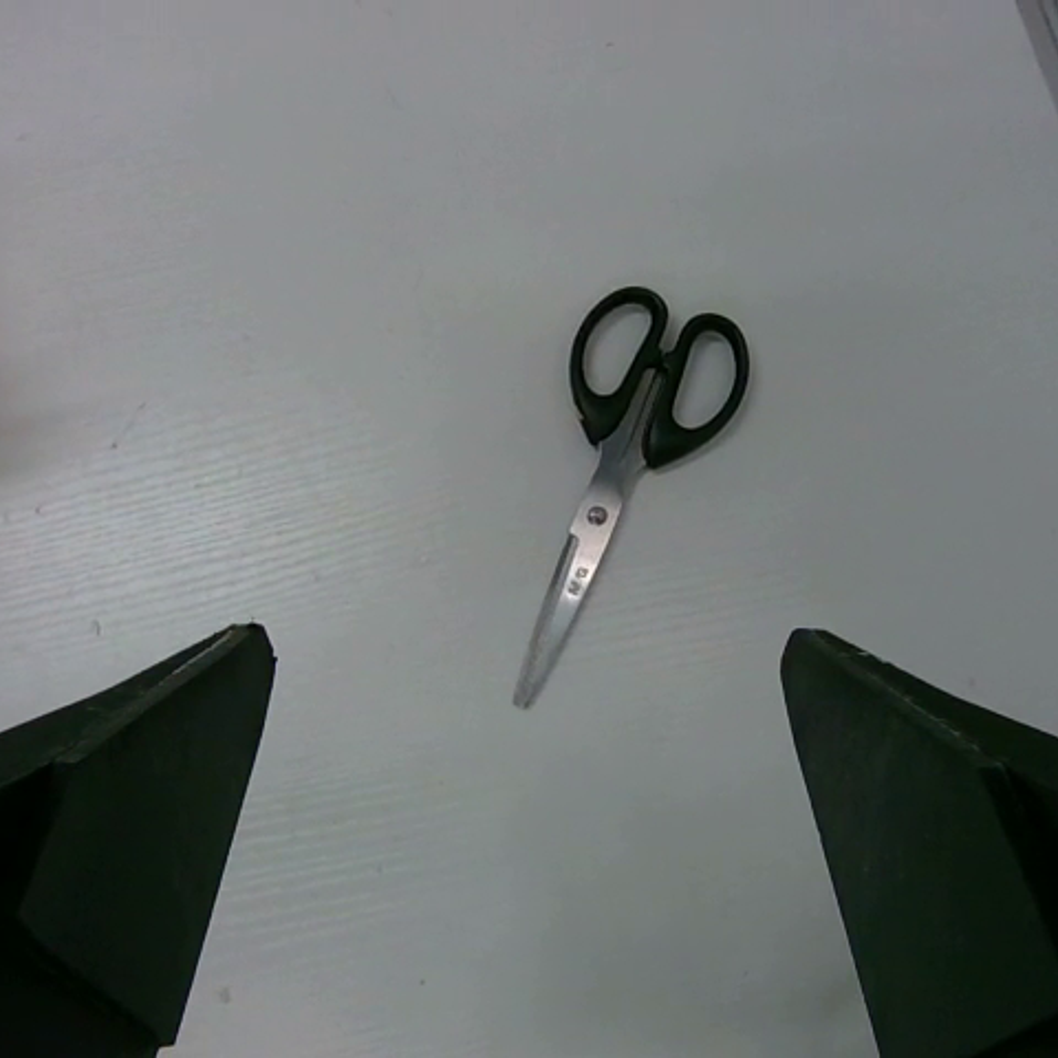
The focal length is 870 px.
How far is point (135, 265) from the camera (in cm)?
33.7
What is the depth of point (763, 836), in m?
0.287
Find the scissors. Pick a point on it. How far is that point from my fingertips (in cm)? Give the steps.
Where the fingertips would meet: at (521, 647), depth ≈ 14.9 cm
Scissors: at (633, 430), depth ≈ 31.4 cm
Ahead = object depth - fingertip depth = 31.4 - 14.9 = 16.5 cm
Right of the fingertips ≈ 4.1 cm
Down from the fingertips ≈ -5.5 cm
Total distance = √(ahead² + right² + down²) = √(16.5² + 4.1² + (-5.5)²) = 17.9 cm
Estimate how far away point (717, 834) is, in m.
0.287
